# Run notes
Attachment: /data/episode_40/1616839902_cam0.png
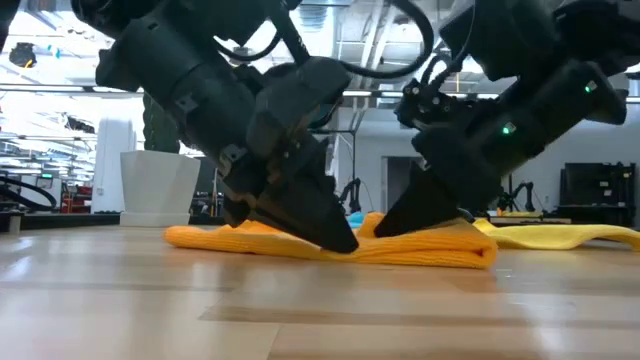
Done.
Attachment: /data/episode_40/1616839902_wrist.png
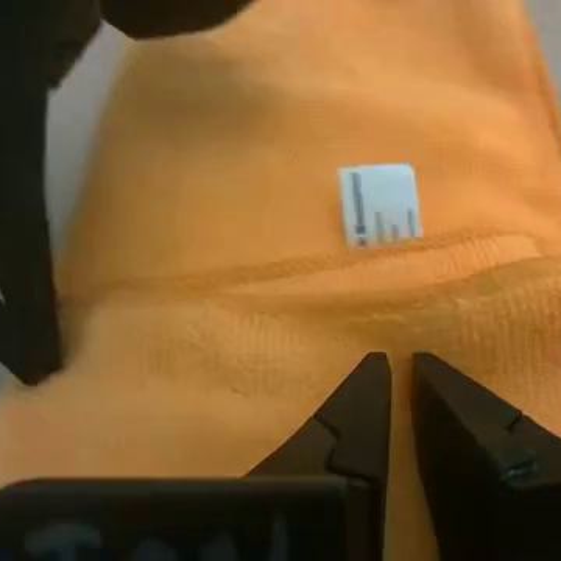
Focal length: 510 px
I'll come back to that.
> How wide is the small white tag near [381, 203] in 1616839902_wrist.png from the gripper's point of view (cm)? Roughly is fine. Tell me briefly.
I'd say 2 centimetres.
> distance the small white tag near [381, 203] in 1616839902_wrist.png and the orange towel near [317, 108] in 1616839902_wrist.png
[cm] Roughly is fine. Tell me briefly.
Best guess: 5 centimetres.
